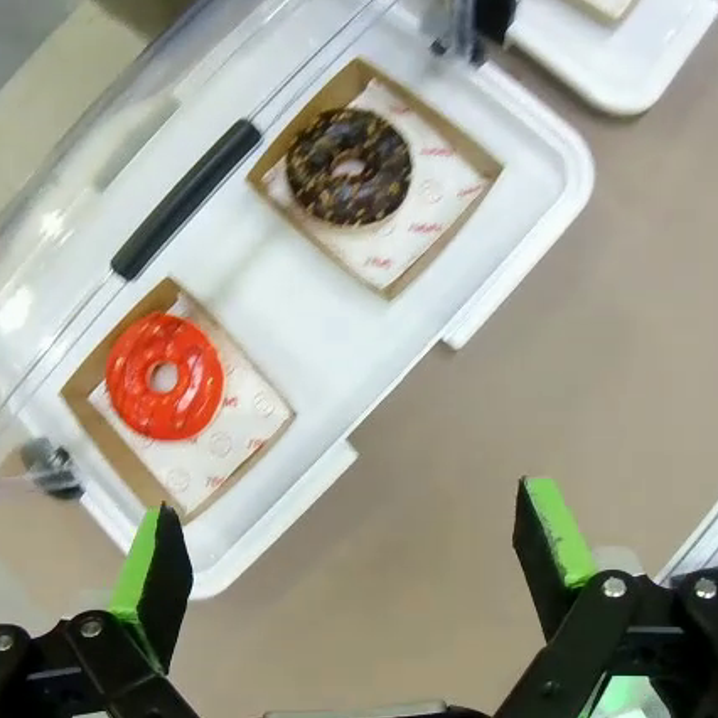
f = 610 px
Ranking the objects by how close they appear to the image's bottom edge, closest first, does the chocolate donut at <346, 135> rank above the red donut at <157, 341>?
No
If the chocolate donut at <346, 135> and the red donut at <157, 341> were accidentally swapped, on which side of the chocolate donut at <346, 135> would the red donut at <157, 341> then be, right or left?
Right
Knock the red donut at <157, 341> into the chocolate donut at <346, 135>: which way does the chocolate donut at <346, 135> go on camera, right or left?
Right
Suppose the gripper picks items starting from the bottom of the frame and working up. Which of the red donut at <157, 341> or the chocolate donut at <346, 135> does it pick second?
The chocolate donut
